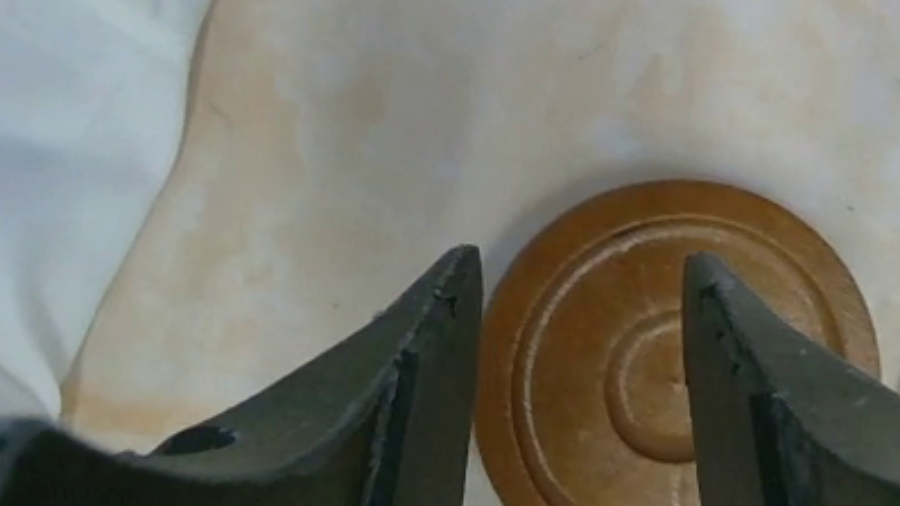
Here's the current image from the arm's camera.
the wood coaster at (582, 419) separation from fingertips (m): 0.09
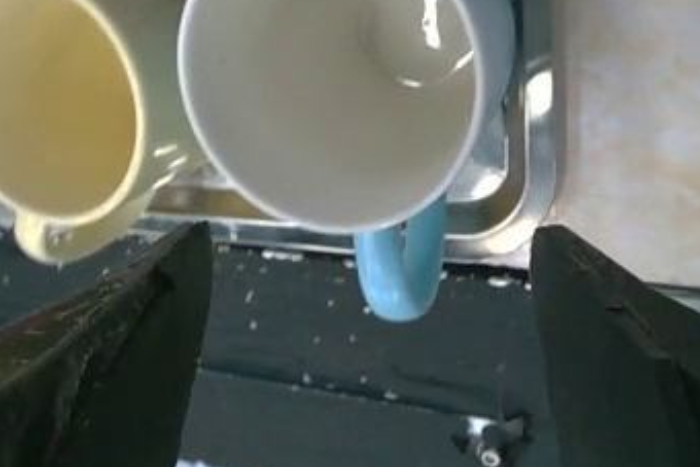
the light blue cup at (346, 50) separation from fingertips (m): 0.14
